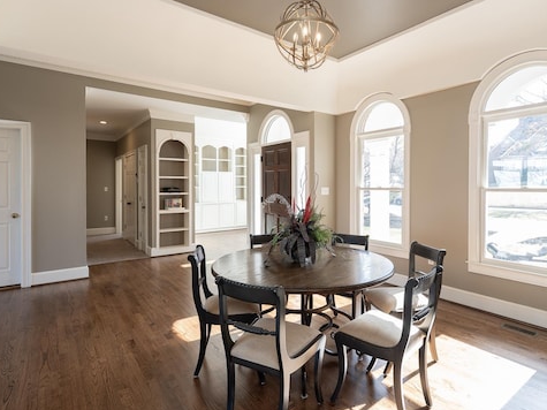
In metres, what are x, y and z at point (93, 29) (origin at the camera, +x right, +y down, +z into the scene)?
(-1.67, -1.65, 3.06)

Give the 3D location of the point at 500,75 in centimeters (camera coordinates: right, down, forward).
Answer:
(230, -131, 300)

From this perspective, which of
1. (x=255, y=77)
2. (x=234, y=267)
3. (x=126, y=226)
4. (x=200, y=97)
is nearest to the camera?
(x=234, y=267)

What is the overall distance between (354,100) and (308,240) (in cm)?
306

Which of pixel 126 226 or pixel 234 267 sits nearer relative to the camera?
pixel 234 267

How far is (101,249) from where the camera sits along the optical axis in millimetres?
7136

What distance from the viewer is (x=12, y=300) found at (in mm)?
4020

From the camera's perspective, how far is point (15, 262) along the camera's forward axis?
14.7 ft

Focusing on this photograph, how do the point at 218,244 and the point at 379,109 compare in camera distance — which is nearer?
the point at 379,109

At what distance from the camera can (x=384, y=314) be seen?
2.09m

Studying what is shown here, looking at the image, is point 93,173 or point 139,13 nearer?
point 139,13

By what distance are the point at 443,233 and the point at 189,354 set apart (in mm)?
2979

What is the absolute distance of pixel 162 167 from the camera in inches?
259

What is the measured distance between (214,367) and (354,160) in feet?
10.9

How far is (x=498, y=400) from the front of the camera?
1.95 meters

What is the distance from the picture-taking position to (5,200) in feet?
14.3

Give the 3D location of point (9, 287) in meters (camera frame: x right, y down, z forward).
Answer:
(-3.36, 1.04, 4.45)

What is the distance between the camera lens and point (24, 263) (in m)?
4.45

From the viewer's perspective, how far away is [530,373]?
219cm

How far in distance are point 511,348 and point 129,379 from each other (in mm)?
2963

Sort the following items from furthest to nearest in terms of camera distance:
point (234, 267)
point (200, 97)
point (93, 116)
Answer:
point (93, 116), point (200, 97), point (234, 267)

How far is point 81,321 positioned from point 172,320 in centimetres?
88

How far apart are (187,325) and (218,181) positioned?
6.49 m
